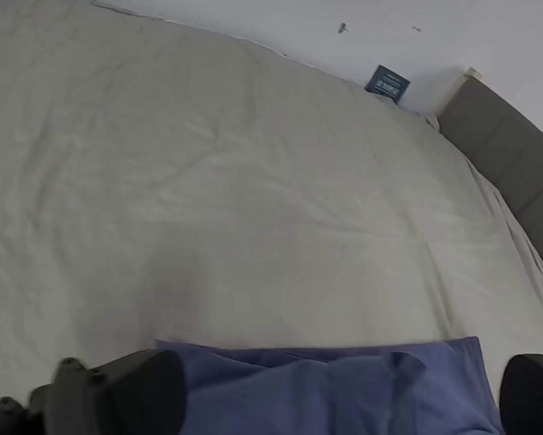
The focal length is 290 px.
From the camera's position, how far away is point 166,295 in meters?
0.254

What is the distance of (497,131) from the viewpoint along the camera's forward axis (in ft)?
2.518

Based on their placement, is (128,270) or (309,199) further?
(309,199)

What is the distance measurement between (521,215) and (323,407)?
0.843 metres

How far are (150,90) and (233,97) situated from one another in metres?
0.165

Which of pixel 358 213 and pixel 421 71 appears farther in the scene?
pixel 421 71

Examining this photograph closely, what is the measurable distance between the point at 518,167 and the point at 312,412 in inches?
37.10

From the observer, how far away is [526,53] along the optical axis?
86.0 centimetres

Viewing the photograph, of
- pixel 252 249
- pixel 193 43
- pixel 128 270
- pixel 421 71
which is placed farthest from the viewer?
pixel 421 71

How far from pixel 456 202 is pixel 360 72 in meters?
0.722

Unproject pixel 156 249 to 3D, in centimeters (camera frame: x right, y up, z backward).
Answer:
(-11.7, -3.2, -28.0)

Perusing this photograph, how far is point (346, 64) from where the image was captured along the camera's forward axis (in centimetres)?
101.4

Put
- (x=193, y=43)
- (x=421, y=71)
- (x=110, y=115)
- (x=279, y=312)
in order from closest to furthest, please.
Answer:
(x=279, y=312)
(x=110, y=115)
(x=193, y=43)
(x=421, y=71)

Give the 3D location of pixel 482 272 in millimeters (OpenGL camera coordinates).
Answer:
(419, -118, -460)

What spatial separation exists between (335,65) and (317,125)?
60.7 cm

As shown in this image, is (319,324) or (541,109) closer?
(319,324)

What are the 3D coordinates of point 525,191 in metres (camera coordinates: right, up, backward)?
(0.770, 0.081, -0.632)

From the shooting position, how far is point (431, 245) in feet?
1.493

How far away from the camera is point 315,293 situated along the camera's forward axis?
0.316m

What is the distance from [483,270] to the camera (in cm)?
46.6

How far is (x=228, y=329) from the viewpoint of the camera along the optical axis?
257 mm

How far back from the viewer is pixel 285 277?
317 mm

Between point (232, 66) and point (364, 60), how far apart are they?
0.634 metres
